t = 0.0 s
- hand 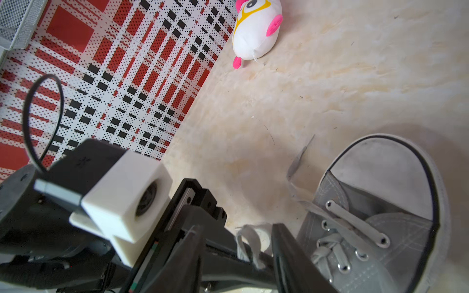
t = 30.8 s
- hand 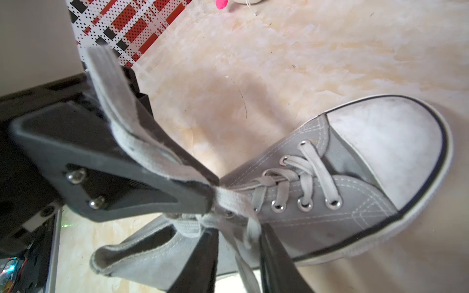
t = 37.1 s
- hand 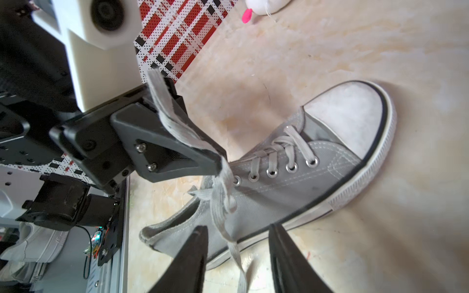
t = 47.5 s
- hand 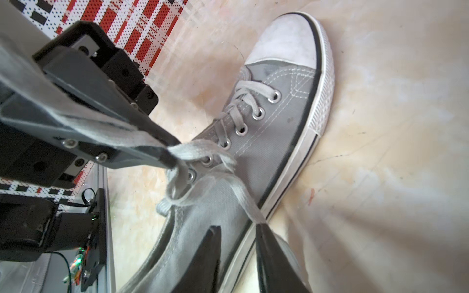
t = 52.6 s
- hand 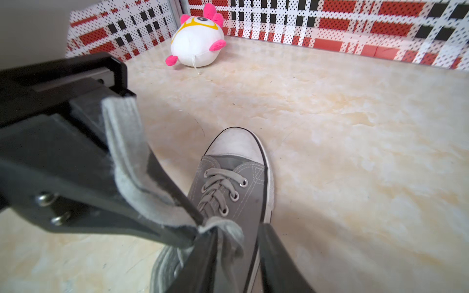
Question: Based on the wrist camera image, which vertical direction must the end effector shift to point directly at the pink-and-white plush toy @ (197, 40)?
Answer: up

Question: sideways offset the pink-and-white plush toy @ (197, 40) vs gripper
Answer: left 86 mm

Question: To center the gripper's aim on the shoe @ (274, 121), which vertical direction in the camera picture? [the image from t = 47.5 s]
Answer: up

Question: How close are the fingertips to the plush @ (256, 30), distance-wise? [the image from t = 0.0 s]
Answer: approx. 347 mm

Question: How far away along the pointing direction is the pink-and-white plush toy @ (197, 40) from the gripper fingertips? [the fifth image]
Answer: approx. 341 mm

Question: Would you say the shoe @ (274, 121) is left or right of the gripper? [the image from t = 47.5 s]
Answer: right

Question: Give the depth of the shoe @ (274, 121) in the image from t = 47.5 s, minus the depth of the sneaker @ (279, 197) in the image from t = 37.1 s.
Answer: -22 mm

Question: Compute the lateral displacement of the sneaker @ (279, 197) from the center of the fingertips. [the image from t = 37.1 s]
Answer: right 36 mm

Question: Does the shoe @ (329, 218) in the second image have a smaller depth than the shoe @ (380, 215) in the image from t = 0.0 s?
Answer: yes

